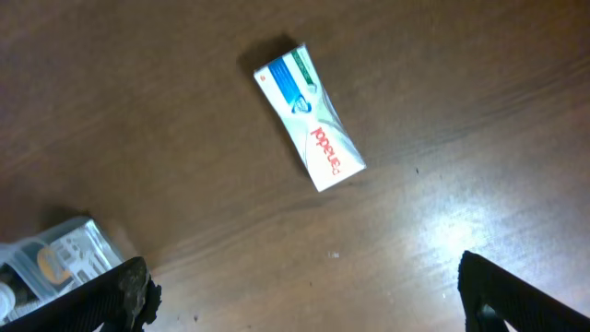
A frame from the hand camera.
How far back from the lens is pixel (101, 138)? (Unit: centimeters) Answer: around 29.8 cm
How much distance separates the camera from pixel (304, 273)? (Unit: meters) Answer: around 0.328 m
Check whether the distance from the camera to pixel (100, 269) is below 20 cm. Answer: no
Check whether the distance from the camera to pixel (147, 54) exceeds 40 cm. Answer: no
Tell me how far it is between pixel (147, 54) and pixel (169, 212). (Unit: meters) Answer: around 0.158 m
